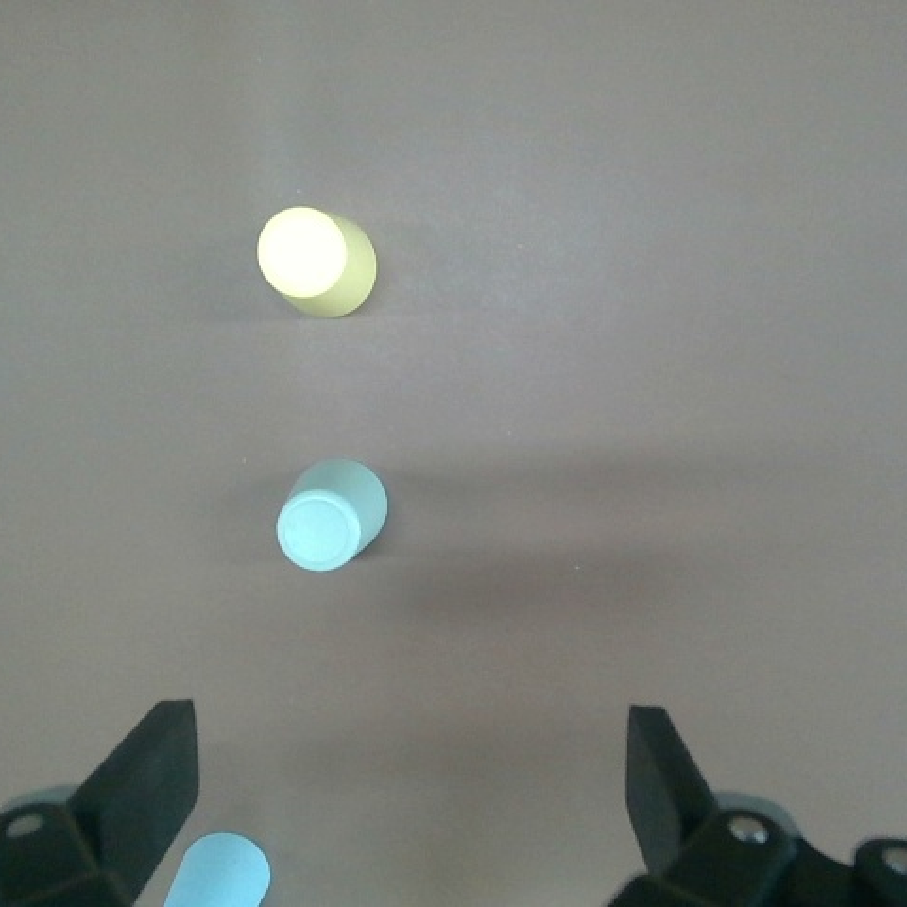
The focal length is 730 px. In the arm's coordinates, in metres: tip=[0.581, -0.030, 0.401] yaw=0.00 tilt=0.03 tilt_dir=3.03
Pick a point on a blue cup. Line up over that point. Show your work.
Blue cup: pixel (335, 511)
Going straight down, the gripper lands at: (462, 474)
Offset right in the image ≈ -0.083 m
Offset up in the image ≈ -0.012 m
Image right, in the arm's axes = (cos(yaw), sin(yaw)) = (cos(0.00), sin(0.00)) = (1.000, 0.000)
Image up, in the arm's axes = (-sin(yaw), cos(yaw)) = (0.000, 1.000)
Move = offset right × image right + offset up × image up = -0.083 × (1.000, 0.000) + (-0.012) × (0.000, 1.000) = (-0.083, -0.012) m
New position = tip + move = (0.581, -0.030) + (-0.083, -0.012) = (0.498, -0.042) m
Length of the move = √((-0.083)² + (-0.012)²) = 0.084 m
Lined up before moving (within 0.02 m)? 0.084 ≥ 0.02, so no
